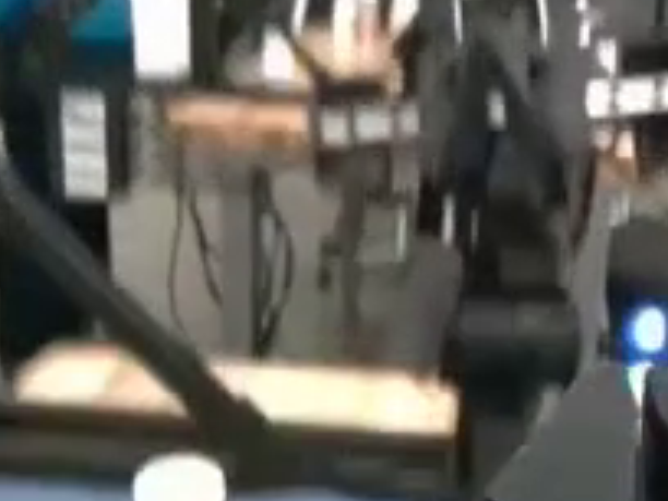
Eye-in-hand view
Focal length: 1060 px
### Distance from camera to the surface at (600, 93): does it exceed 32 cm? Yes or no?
yes

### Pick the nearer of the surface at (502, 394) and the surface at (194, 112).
the surface at (502, 394)

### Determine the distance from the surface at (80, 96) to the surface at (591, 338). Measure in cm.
134.5 cm

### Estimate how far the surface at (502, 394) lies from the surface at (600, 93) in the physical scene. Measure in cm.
24.3 cm

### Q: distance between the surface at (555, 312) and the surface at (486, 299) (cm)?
4.1 cm

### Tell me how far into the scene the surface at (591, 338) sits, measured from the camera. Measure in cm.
62.2 cm

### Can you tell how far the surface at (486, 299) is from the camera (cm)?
61.1 cm

